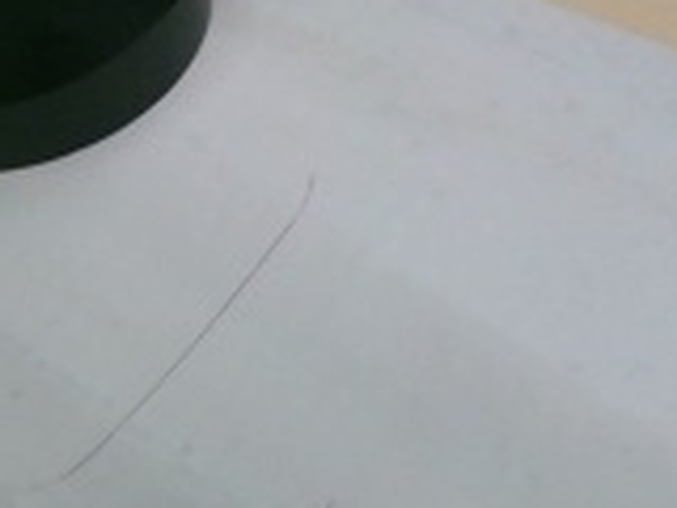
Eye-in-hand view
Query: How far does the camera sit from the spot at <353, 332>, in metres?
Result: 0.254 m
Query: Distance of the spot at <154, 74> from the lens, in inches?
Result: 11.3 in
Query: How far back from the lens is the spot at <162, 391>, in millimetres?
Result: 242 mm
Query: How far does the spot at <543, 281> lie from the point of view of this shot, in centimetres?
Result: 26.4 cm
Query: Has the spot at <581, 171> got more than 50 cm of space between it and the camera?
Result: No
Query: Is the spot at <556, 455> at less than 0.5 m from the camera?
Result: Yes
